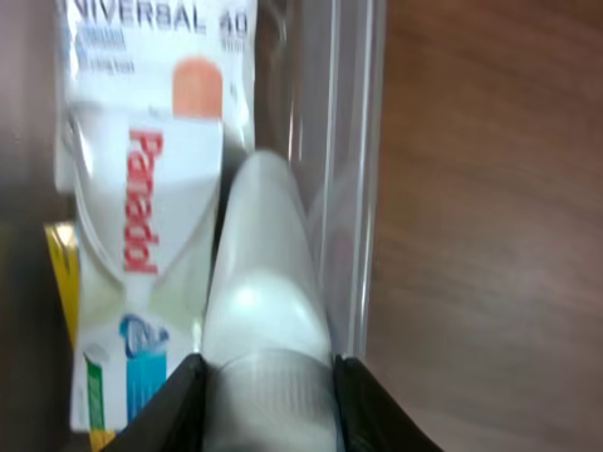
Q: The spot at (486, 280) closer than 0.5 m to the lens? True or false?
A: True.
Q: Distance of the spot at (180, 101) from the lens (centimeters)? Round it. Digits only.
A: 14
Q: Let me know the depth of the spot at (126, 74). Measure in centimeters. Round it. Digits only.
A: 13
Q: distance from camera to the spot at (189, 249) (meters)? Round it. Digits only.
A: 0.13
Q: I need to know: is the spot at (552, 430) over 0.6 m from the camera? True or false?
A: False.
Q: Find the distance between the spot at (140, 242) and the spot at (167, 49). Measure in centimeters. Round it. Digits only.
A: 7
